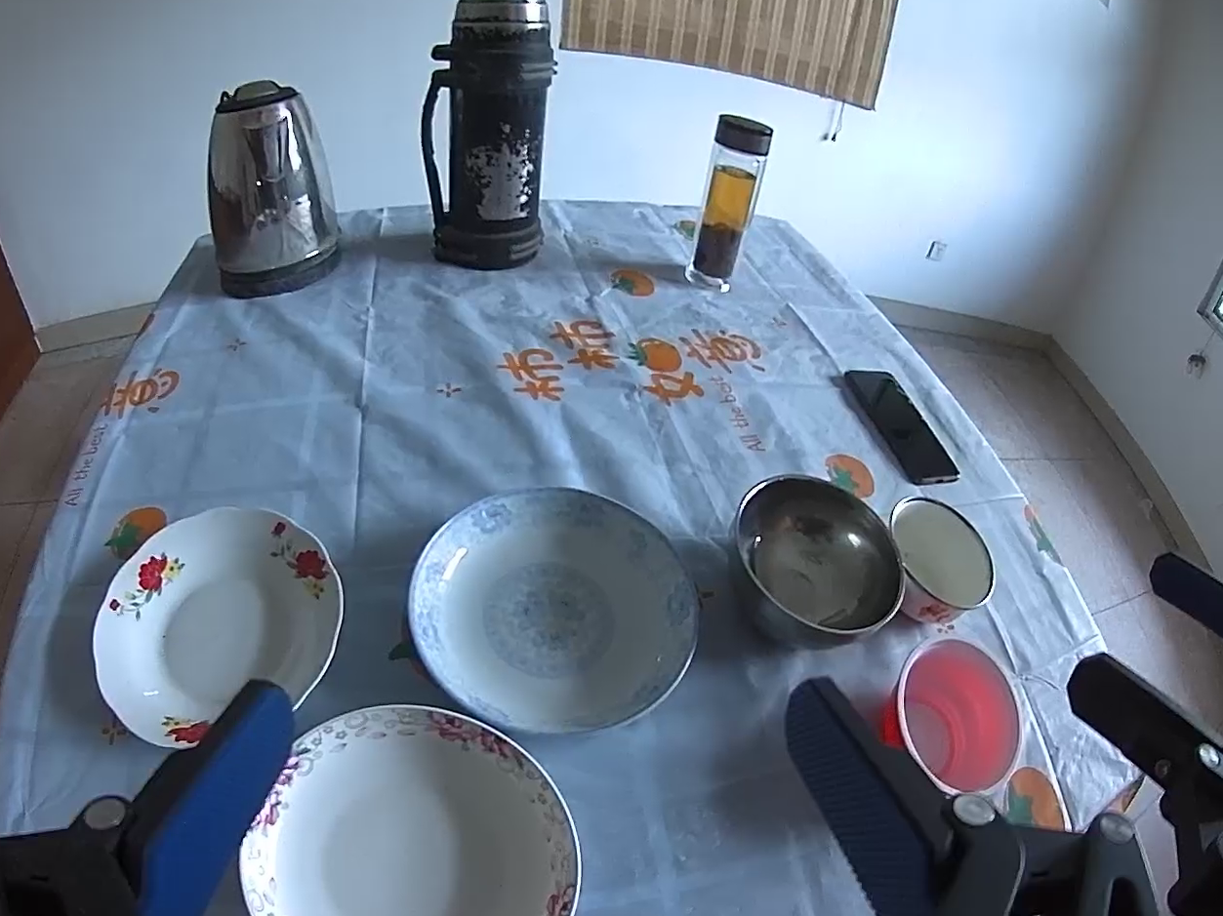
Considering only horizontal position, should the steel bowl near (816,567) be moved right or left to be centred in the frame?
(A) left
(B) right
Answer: A
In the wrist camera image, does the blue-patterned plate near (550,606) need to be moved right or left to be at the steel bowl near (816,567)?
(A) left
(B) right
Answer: B
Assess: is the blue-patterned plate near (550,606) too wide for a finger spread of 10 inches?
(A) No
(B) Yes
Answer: A
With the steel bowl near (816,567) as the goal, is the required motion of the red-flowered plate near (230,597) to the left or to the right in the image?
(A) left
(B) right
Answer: B
